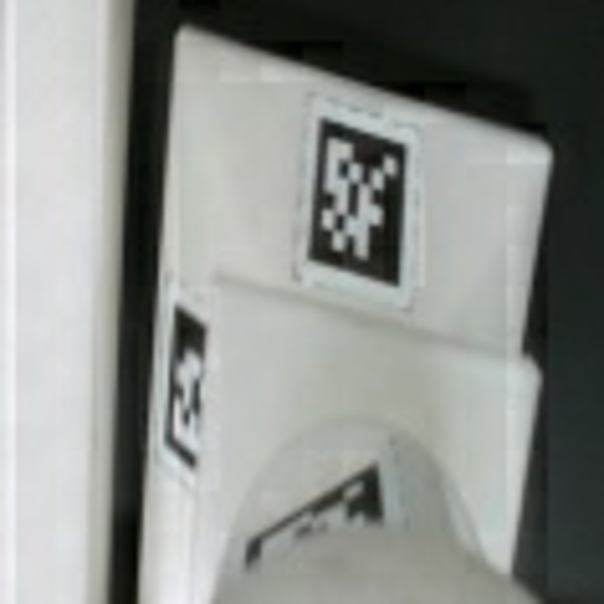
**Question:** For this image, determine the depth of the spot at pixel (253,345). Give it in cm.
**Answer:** The camera is 13.0 centimeters from the spot at pixel (253,345).

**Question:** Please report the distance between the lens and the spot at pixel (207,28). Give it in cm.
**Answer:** Close to 18.5 centimeters.

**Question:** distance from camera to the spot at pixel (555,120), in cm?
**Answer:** Roughly 19.0 centimeters from the viewpoint.

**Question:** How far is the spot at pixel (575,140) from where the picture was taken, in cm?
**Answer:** I'd estimate 19.1 centimeters.

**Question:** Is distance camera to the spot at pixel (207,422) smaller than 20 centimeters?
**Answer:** Yes.

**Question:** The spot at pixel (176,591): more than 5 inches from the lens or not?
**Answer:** Yes.

